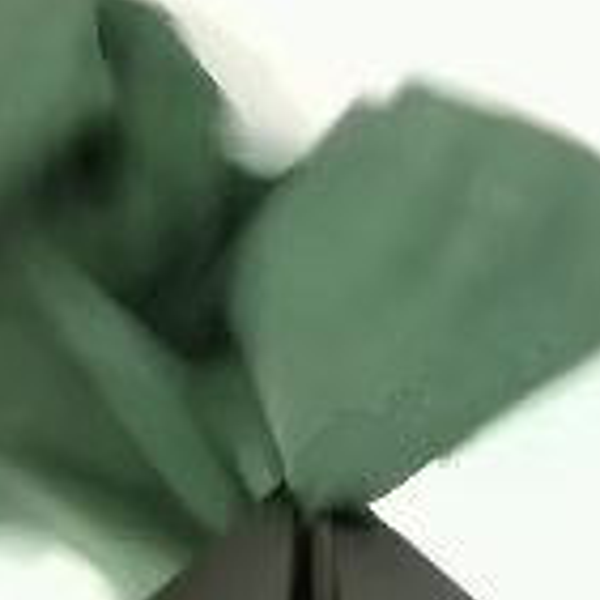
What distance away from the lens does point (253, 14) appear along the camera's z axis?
267mm

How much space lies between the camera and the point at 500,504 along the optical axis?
0.269 metres

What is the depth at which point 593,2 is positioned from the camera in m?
0.214

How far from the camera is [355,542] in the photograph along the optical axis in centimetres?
15.4

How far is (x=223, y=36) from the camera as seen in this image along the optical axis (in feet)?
0.902

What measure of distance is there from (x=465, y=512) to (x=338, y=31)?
5.40 inches

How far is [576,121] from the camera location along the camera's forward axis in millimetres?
224

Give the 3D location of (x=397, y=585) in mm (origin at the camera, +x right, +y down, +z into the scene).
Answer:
(14, 41, 141)

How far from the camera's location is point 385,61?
0.248m

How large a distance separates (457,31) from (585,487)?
120mm

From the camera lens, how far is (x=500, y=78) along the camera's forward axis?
0.232 meters

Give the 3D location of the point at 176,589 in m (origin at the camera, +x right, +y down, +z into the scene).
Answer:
(-0.018, 0.042, 0.139)

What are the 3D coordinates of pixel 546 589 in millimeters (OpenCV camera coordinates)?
(69, 81, 272)

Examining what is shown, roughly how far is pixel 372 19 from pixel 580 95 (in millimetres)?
57

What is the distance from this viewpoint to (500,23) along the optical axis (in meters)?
0.228
